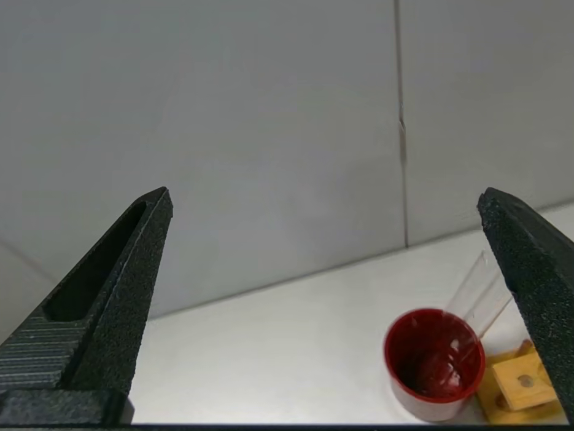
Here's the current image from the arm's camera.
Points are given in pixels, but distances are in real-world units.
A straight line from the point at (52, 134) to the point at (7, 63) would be 61 mm long.
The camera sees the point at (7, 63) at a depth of 271 mm.
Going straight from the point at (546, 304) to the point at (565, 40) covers 336 mm.
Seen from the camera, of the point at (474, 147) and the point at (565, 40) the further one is the point at (474, 147).
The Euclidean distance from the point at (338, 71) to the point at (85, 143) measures 215 mm.
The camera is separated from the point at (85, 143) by 328 mm.
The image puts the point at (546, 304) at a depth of 88 mm.
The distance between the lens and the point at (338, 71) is 314 mm.
